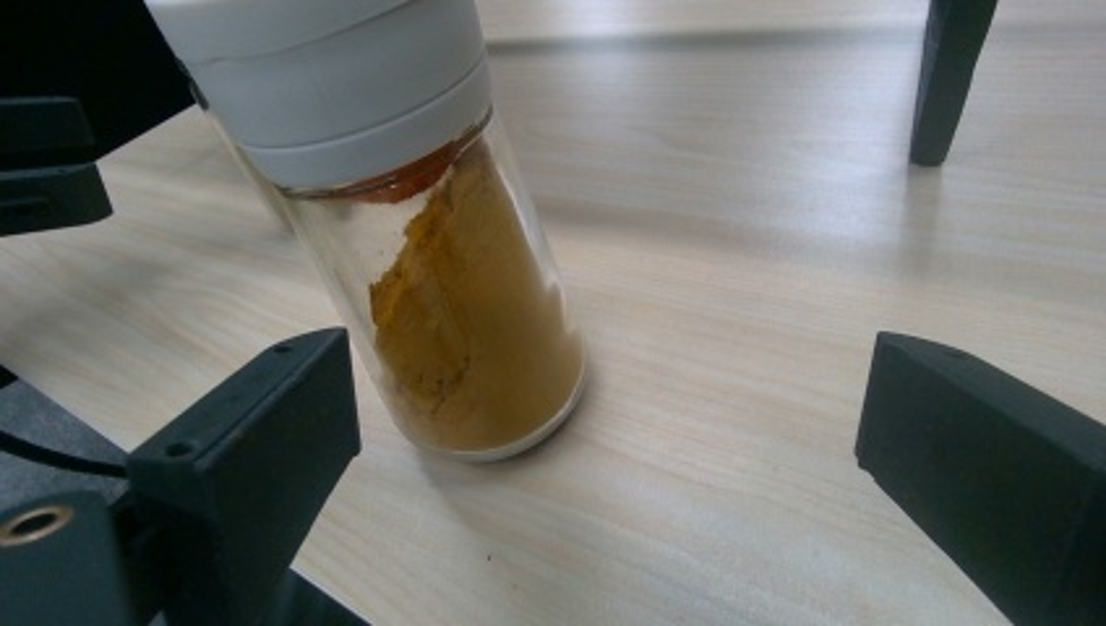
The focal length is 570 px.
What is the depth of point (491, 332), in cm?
12.9
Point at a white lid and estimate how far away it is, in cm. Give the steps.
Position in the image: (343, 82)
Endpoints: (204, 93), (489, 93)
Span in the image = 489 - 204 = 285 px
Actual span ~ 4.7 cm
Distance from the camera = focal length * actual span / span in the image = 570 * 4.7 / 285 = 9.4 cm
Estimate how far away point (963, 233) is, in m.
0.185
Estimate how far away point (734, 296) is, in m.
0.189
